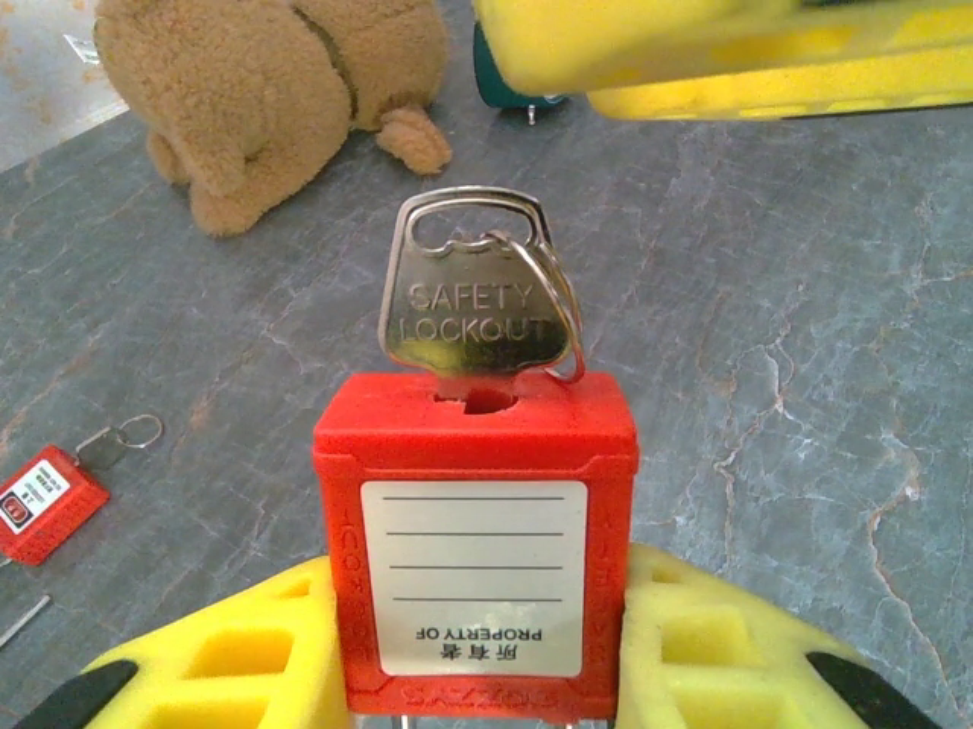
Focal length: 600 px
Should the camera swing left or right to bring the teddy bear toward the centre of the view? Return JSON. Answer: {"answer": "left"}
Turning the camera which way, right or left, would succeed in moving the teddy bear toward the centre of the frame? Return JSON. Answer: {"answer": "left"}
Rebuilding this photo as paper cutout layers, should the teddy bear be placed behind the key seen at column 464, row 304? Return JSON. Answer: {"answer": "yes"}
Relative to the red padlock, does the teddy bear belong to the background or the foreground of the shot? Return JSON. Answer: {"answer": "the background"}
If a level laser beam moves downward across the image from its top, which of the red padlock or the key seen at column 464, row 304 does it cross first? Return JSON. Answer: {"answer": "the key"}
